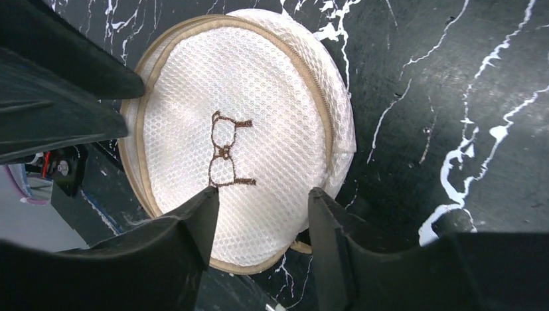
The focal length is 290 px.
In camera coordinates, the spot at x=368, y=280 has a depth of 57 millimetres.
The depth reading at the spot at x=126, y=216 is 314 millimetres.
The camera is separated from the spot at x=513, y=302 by 29 millimetres.
